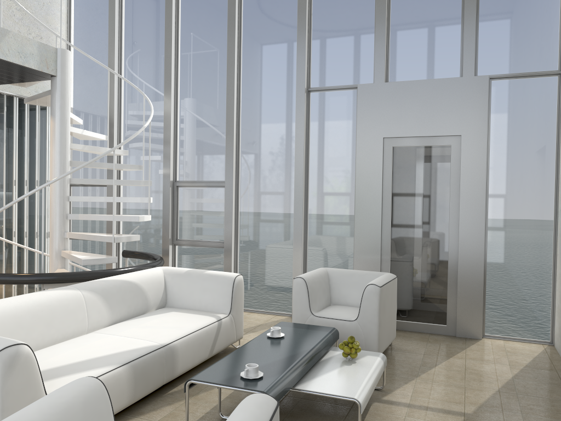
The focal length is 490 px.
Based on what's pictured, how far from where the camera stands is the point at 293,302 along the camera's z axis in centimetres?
444

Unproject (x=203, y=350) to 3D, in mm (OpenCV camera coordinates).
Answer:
(-615, 1114, 3883)

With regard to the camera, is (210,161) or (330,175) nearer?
(330,175)

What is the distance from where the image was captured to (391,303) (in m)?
4.47

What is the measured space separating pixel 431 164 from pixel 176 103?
3.35 m

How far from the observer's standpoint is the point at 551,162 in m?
4.84

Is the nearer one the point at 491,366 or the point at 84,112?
the point at 491,366

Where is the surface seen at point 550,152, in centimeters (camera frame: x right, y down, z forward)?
(269, -58, 484)

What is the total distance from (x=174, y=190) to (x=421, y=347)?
3612mm

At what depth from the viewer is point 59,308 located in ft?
11.2

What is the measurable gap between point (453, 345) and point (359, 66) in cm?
316

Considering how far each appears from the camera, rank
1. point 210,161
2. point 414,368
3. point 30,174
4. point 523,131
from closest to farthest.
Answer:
point 414,368 < point 523,131 < point 210,161 < point 30,174

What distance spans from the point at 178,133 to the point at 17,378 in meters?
4.51

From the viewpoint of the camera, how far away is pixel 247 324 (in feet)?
17.8

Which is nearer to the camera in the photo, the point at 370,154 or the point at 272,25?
the point at 370,154

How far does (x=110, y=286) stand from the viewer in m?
3.95

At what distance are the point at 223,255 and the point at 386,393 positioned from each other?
312 cm

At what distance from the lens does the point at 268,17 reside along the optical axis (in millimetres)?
5921

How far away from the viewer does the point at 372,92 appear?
536 cm

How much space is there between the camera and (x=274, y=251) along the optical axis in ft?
19.5

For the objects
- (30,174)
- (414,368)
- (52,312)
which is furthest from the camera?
(30,174)

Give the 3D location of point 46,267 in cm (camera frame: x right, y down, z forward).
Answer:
(-328, 80, 682)

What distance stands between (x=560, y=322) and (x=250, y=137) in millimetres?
3862
